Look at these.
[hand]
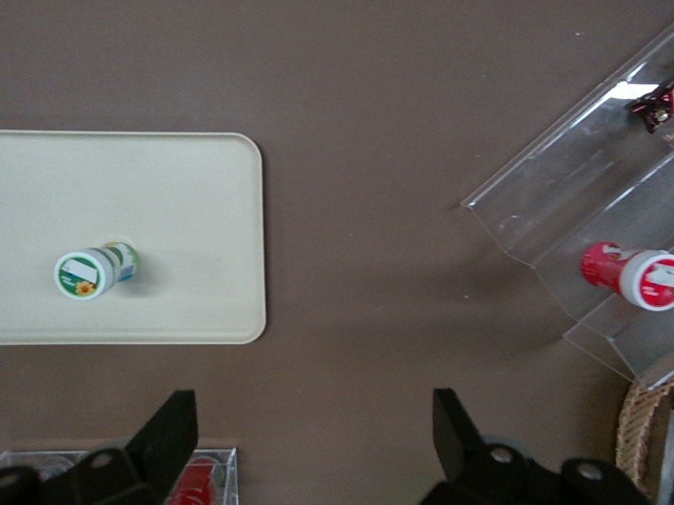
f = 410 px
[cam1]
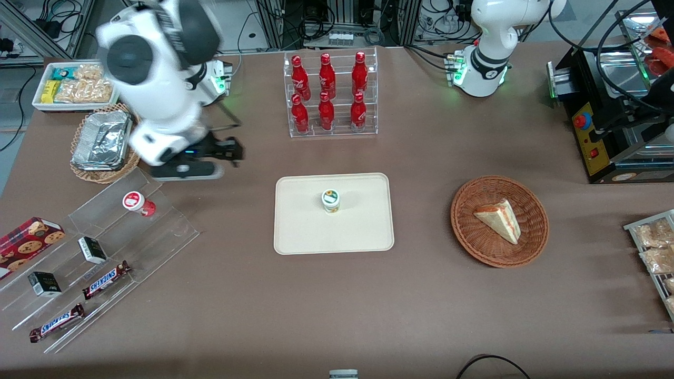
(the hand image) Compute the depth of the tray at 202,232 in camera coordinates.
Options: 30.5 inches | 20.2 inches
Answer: 20.2 inches
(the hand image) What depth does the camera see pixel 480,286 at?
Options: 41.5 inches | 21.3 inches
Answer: 21.3 inches
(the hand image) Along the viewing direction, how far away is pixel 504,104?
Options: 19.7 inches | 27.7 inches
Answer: 19.7 inches
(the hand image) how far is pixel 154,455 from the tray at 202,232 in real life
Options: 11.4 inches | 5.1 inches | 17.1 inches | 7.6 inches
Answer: 17.1 inches
